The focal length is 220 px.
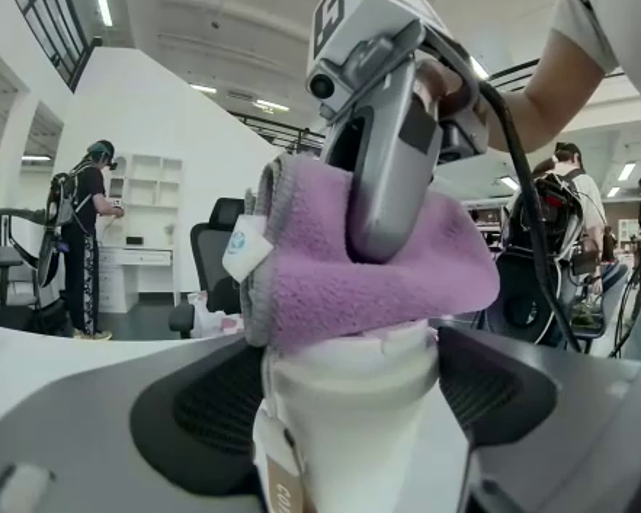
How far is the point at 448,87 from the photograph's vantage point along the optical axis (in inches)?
3.83

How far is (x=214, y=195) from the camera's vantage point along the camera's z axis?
294.4 centimetres

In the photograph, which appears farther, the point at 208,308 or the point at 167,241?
the point at 167,241

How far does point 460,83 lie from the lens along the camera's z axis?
9.5 centimetres

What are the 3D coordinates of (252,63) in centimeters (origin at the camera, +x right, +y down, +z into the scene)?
(-229.5, -571.5, 510.8)

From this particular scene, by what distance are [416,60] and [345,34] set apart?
0.155 feet

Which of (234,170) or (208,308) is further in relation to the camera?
(234,170)

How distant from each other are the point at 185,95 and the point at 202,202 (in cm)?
166.7

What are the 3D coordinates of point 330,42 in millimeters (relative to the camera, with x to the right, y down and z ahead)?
(1, -134, 101)

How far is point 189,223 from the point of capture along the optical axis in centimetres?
279.1

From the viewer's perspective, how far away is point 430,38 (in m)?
0.075

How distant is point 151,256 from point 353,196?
2.749 meters

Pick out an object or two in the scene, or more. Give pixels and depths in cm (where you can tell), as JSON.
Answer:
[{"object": "folded purple cloth", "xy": [368, 262], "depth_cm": 9.8}, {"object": "white paper drink cup", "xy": [349, 442]}]

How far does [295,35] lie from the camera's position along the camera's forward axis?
4.153 meters

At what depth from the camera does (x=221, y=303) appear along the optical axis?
3.443ft

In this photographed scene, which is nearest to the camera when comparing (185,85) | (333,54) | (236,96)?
(333,54)

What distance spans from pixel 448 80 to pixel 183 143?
11.616 ft

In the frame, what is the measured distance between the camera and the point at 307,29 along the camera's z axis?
3957mm
